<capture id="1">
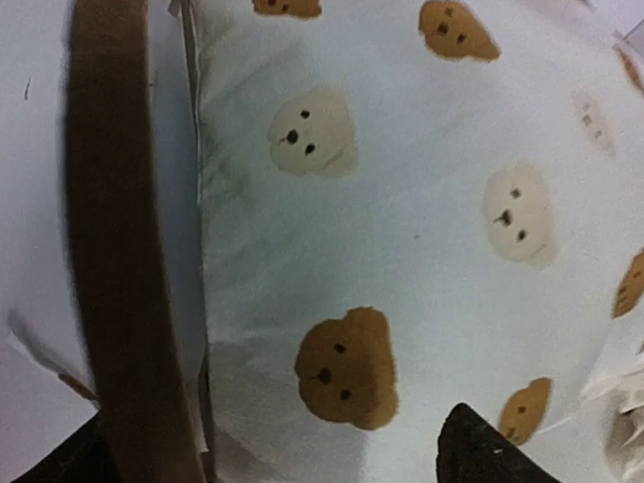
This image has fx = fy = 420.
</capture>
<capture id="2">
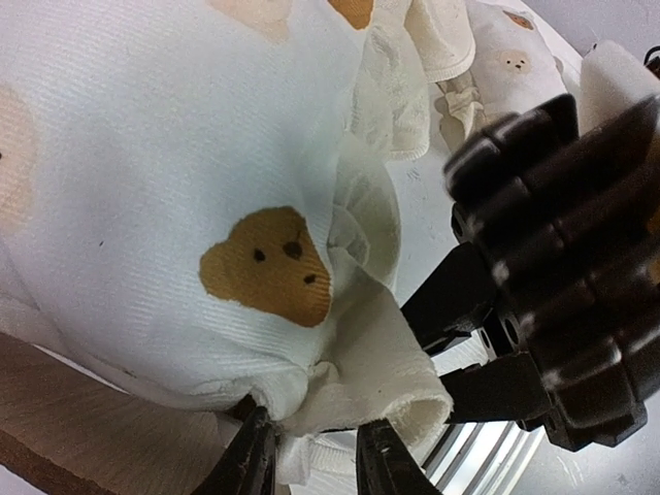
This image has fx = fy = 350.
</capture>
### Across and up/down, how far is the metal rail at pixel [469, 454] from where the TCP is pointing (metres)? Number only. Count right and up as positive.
(+0.117, -0.159)

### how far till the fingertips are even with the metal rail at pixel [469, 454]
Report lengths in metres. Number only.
0.071

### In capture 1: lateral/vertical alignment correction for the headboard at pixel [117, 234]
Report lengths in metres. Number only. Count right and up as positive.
(-0.021, +0.063)

